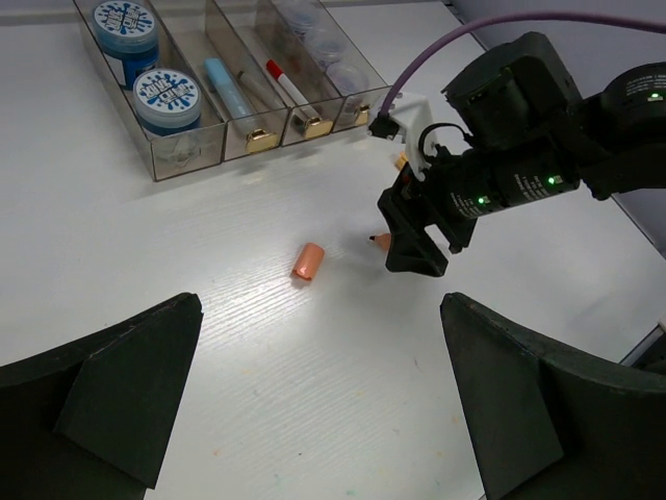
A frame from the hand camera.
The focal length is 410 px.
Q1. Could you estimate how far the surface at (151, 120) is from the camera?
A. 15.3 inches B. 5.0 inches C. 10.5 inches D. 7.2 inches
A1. A.

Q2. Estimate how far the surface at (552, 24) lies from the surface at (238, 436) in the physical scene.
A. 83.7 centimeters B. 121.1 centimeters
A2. A.

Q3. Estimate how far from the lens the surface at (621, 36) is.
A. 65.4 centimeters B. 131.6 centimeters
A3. A.

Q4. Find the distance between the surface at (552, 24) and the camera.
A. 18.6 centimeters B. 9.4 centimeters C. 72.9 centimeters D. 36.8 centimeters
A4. C.

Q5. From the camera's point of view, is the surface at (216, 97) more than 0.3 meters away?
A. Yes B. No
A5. A.

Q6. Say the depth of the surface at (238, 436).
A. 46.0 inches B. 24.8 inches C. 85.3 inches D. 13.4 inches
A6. D.

